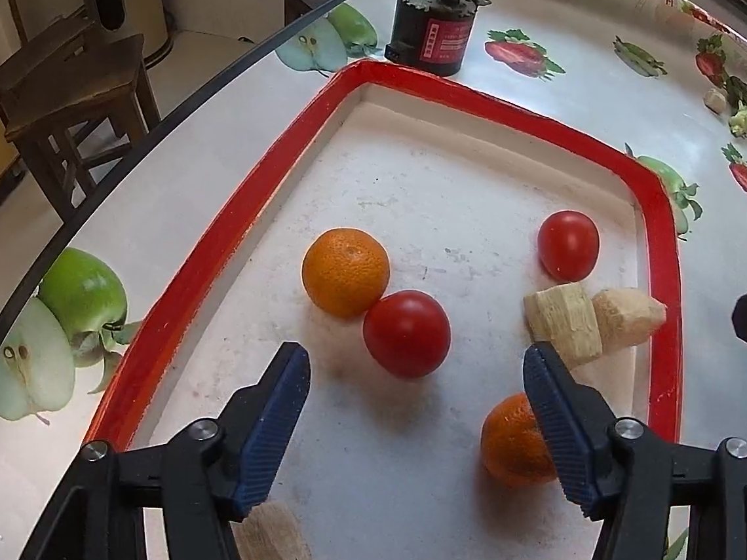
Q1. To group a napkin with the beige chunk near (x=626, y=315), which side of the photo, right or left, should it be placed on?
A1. right

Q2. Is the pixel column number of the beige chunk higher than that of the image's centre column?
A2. yes

